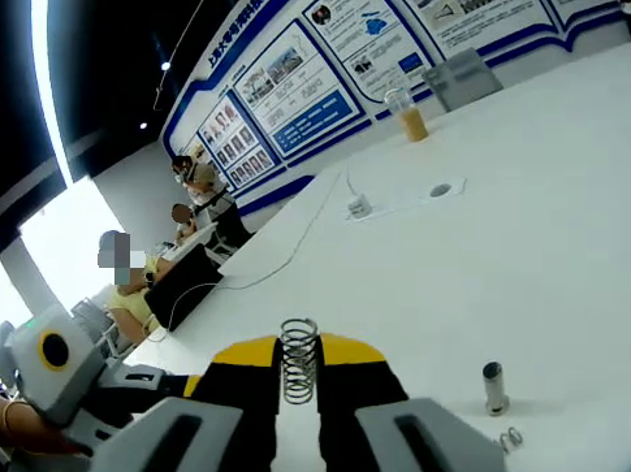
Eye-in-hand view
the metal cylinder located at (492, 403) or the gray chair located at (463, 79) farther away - The gray chair
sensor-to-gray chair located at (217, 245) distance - 240.4 cm
